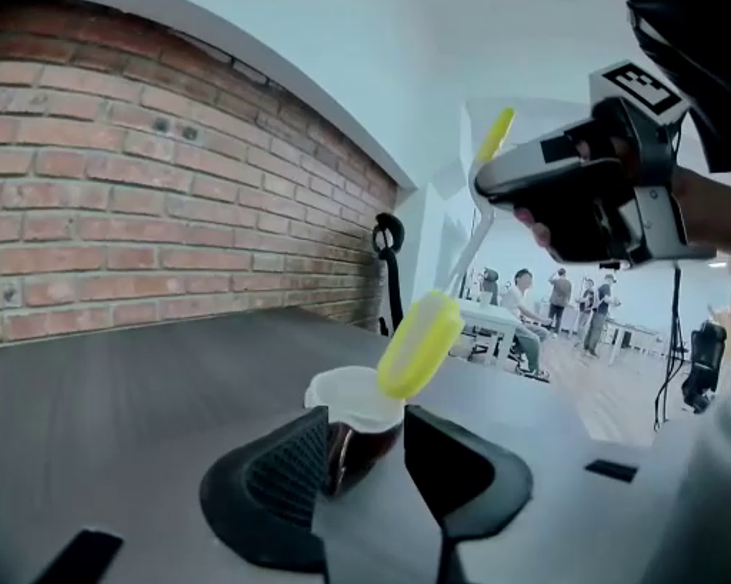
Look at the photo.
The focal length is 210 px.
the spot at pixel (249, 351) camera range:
14.1 in
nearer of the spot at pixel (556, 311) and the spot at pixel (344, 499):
The spot at pixel (344, 499)
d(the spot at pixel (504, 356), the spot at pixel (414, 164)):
45.9 in
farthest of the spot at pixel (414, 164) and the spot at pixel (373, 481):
The spot at pixel (414, 164)
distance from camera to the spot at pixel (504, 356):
41.1 in
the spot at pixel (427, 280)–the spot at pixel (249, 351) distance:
47.3 in
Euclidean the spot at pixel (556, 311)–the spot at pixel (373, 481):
221.8 in
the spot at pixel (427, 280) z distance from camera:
54.0 in
